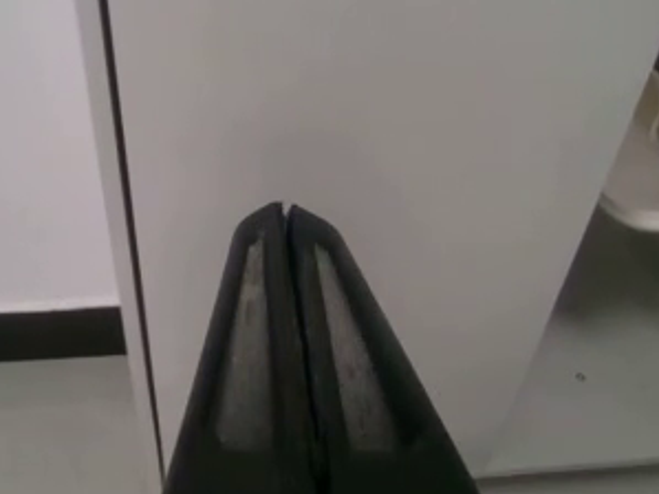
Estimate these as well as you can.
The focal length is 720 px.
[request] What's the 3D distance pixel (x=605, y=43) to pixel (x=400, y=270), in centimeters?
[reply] about 13.8 cm
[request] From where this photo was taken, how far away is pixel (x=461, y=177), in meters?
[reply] about 0.349 m
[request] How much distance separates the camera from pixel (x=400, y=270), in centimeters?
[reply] about 38.0 cm
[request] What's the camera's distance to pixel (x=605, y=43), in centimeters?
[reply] about 31.9 cm
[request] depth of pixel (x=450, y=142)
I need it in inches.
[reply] about 13.2 in
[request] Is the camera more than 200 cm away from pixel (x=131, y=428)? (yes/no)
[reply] no
